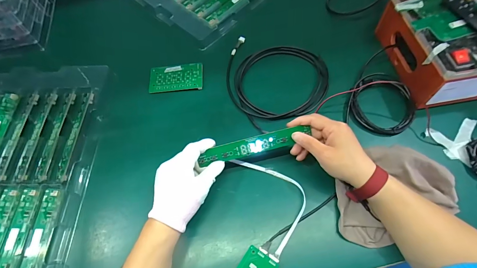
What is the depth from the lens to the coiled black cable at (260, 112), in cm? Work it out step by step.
Edges: (226, 84), (328, 84)
Actual size across the line of sight ~ 20.2 cm
Size in pixels = 328 - 226 = 102 px
Focal length ~ 260 px
Depth = focal length * actual size / size in pixels = 260 * 20.2 / 102 = 51.5 cm
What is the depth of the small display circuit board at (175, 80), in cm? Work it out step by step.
Edges: (149, 80), (202, 76)
Actual size across the line of sight ~ 10.8 cm
Size in pixels = sqrt((202 - 149)**2 + (80 - 76)**2) = 53 px
Depth = focal length * actual size / size in pixels = 260 * 10.8 / 53 = 53.0 cm
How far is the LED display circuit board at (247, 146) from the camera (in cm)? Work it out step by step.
Edges: (197, 160), (310, 131)
Actual size across the line of sight ~ 18.0 cm
Size in pixels = sqrt((310 - 197)**2 + (160 - 131)**2) = 117 px
Depth = focal length * actual size / size in pixels = 260 * 18.0 / 117 = 40.0 cm
